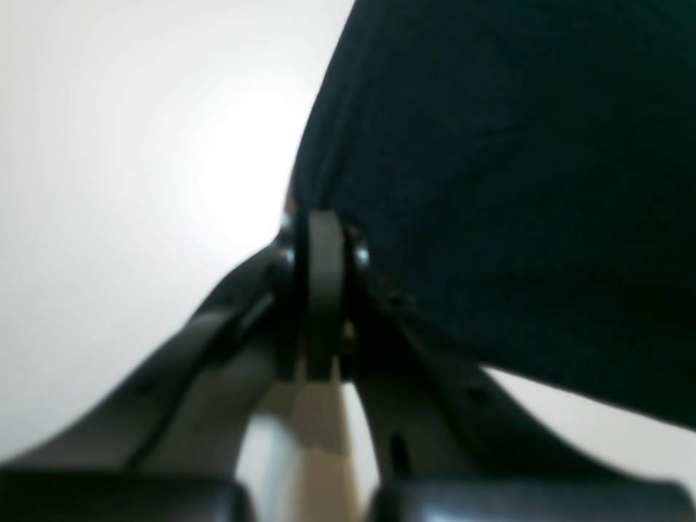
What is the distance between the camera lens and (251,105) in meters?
0.14

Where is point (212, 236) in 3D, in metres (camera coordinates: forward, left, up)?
(0.123, 0.044, 0.008)

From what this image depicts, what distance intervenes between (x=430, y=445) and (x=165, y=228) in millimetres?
98

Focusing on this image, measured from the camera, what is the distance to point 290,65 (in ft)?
0.47

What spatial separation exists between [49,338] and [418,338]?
0.341 ft

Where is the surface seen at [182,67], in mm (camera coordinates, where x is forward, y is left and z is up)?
(132, 57, 67)

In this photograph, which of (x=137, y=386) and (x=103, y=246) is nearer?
(x=137, y=386)

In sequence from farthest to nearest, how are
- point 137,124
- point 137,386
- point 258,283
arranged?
1. point 137,124
2. point 258,283
3. point 137,386

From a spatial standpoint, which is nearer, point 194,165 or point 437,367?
point 437,367

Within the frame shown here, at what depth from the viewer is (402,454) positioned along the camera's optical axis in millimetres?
77

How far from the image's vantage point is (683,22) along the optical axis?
212 millimetres

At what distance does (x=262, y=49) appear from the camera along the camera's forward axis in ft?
0.47

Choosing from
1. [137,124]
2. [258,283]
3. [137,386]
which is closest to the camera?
[137,386]

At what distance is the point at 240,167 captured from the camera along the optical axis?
5.14 inches

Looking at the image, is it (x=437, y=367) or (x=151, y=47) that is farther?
(x=151, y=47)

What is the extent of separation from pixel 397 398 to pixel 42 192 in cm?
11.8

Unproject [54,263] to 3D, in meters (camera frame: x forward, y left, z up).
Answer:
(0.110, 0.088, -0.001)

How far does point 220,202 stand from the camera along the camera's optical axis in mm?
126

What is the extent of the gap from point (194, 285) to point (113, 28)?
0.309 feet

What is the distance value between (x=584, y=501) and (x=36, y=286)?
134mm

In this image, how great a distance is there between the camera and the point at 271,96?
5.48 inches

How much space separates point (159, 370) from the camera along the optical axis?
0.203ft

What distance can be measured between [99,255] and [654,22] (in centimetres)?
27.2
